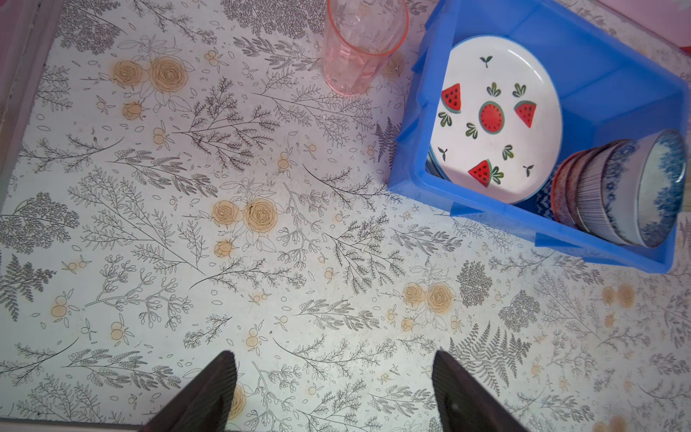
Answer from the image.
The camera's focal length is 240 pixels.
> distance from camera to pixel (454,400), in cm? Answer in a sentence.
The camera is separated from pixel (454,400) by 7.7 centimetres.
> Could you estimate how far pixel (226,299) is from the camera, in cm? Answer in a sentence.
The distance from the camera to pixel (226,299) is 28.3 centimetres.
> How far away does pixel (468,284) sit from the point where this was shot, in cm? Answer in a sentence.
The depth of pixel (468,284) is 35.0 centimetres.
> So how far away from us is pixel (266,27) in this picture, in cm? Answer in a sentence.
The distance from the camera to pixel (266,27) is 30.6 centimetres.
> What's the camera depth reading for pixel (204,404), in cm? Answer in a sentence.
The range from the camera to pixel (204,404) is 7.1 centimetres.
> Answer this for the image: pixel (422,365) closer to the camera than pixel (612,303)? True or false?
True
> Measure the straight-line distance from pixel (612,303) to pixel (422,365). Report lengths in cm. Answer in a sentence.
A string stretched from pixel (612,303) to pixel (422,365) would measure 36.0 centimetres.
